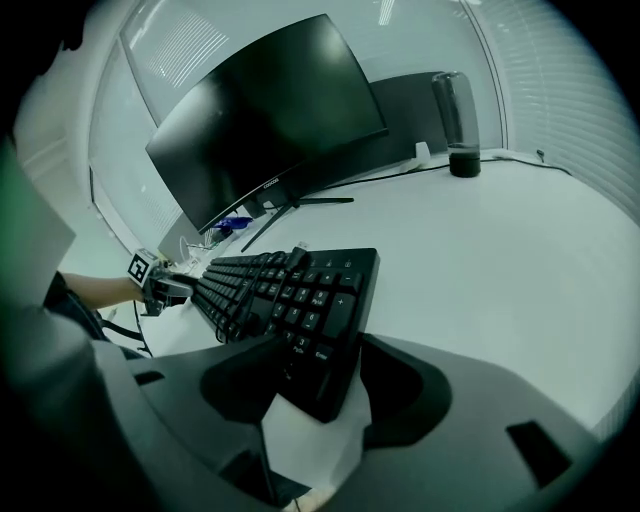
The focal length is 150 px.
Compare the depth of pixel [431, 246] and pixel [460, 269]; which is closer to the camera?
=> Pixel [460, 269].
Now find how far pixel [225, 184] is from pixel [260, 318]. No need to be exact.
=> 39 centimetres.
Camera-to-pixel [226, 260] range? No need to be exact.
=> 23 centimetres.
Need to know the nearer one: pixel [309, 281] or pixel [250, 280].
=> Pixel [309, 281].
